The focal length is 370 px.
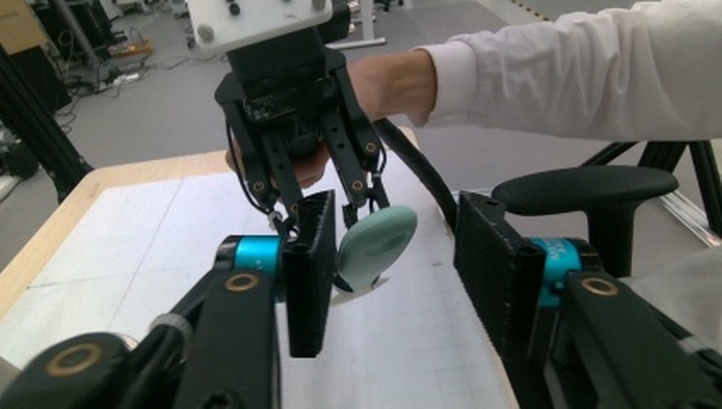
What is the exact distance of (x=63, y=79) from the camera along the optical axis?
2724mm

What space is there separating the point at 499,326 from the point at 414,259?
0.334 metres

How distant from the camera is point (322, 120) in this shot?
217 millimetres

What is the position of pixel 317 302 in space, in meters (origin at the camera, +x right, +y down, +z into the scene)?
(-0.009, 0.021, 0.079)

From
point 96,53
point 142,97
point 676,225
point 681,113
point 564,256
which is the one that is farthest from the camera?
point 96,53

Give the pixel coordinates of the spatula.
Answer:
[375,247]

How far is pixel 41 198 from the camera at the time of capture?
5.616ft

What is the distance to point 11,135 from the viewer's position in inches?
74.30

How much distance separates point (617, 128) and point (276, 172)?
12.84 inches

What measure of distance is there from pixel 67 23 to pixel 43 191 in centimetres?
182.8

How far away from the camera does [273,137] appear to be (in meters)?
0.209

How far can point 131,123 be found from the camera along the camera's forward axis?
2.205m

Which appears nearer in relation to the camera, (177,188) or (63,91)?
(177,188)

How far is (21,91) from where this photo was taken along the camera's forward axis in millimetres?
1048

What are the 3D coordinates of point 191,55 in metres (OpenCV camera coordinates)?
(-1.451, -1.269, 3.141)

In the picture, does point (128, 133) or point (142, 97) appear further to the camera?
point (142, 97)

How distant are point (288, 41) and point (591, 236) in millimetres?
506

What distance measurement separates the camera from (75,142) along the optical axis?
2.089 meters
